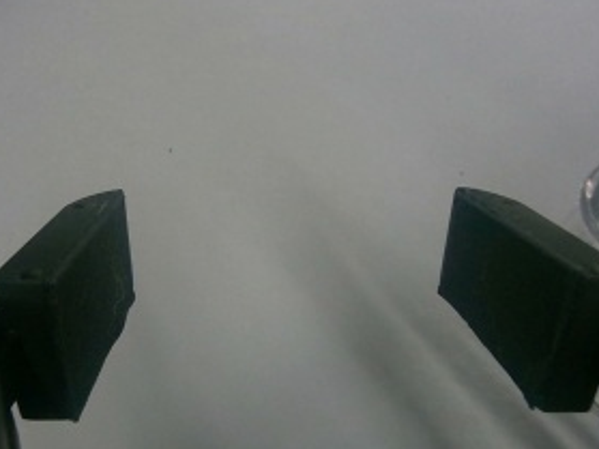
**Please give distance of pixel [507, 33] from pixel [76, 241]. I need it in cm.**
18.1 cm or so.

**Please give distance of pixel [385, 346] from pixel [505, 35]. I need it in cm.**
13.0 cm or so.

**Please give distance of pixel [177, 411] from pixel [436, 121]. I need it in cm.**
13.7 cm or so.

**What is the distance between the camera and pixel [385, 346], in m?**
I'd say 0.149 m.

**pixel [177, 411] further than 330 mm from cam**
No

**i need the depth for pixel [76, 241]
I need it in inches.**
Estimated at 3.0 in.

